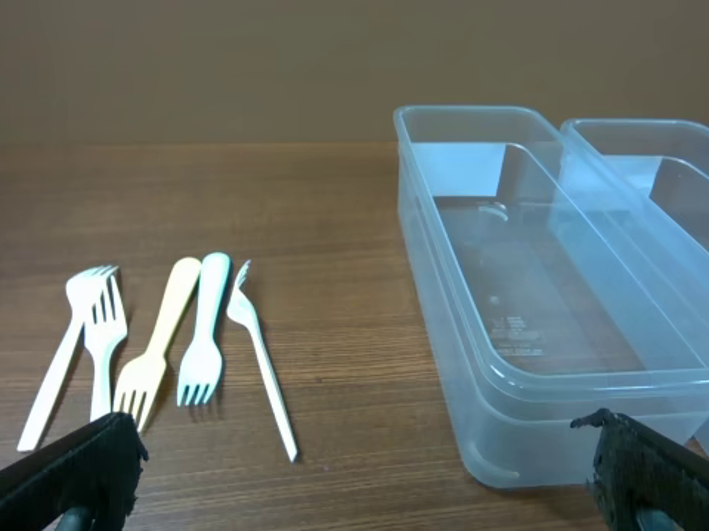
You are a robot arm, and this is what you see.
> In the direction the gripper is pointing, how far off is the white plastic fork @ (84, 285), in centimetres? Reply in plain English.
Measured along the approach axis, the fingertips are short of the white plastic fork @ (84, 285) by 23.8 cm.
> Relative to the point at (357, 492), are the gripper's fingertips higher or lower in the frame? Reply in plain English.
The gripper's fingertips are higher in the frame.
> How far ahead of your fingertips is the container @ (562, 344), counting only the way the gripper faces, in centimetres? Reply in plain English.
Only counting the approach direction, the container @ (562, 344) is forward of the fingertip plane by 20.7 cm.
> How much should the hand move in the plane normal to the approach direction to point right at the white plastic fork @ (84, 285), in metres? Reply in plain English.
To center the white plastic fork @ (84, 285) on the tool axis, the gripper moves 0.210 m to the left and 0.095 m down.
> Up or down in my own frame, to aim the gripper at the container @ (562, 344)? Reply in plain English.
In the gripper's own frame, the vertical direction toward the container @ (562, 344) is down.
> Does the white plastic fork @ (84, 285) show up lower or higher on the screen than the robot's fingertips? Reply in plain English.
The white plastic fork @ (84, 285) is higher in the 2D image.
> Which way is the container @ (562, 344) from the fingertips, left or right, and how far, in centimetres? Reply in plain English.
The left/right gap between the gripper fingers and the container @ (562, 344) measures 13.5 cm to the right.
